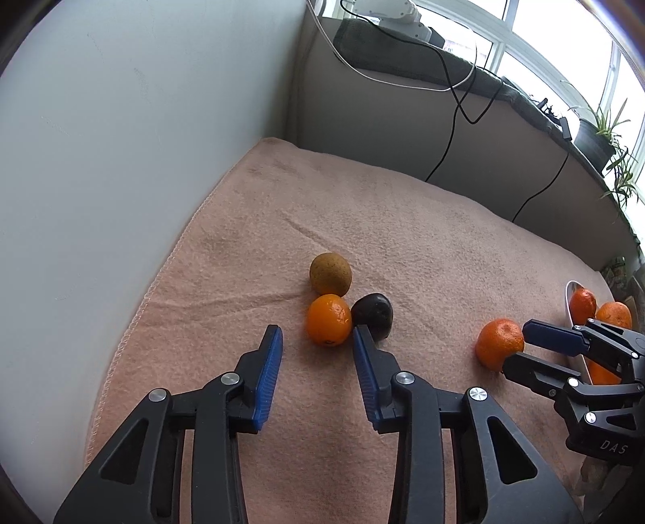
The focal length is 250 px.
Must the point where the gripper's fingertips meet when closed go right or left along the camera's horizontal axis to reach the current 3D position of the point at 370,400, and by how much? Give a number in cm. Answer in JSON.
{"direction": "right", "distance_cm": 1.8}

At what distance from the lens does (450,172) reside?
37.6 cm

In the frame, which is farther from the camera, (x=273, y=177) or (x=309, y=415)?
(x=273, y=177)

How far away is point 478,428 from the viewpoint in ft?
0.158

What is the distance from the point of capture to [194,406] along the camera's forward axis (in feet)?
0.216

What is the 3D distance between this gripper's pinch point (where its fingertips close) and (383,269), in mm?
70

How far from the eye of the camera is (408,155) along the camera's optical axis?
0.373 m

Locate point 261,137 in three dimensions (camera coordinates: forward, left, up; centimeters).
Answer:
(27.0, 6.9, 16.0)

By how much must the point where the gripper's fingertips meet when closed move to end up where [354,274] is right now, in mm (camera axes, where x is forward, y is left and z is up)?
(34, -25, 31)

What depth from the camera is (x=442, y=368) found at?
5.07 inches

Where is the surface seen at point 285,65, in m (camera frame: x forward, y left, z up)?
(0.251, 0.044, 0.275)

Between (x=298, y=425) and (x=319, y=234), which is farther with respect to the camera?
(x=319, y=234)

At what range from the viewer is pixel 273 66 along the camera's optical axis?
0.700 feet

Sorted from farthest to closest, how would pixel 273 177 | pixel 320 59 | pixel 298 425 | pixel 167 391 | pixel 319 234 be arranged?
1. pixel 320 59
2. pixel 273 177
3. pixel 319 234
4. pixel 298 425
5. pixel 167 391

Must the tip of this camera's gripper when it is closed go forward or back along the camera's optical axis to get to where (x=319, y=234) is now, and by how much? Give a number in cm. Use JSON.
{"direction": "forward", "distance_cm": 5.0}

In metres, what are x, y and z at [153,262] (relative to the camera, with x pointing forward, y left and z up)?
(0.123, 0.097, 0.003)

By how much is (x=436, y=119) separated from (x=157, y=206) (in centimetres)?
40.3

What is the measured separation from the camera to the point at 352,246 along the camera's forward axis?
18.0 centimetres

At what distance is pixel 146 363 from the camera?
9.6cm

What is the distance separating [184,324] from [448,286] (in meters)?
0.181

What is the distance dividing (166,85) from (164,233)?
0.285 feet

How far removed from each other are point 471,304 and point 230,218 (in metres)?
0.196

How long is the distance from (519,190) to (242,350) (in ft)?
1.784

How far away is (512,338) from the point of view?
0.393 feet

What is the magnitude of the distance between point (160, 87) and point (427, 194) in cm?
26.9

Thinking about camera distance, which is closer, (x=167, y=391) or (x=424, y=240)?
(x=167, y=391)

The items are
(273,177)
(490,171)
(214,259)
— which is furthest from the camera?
(490,171)
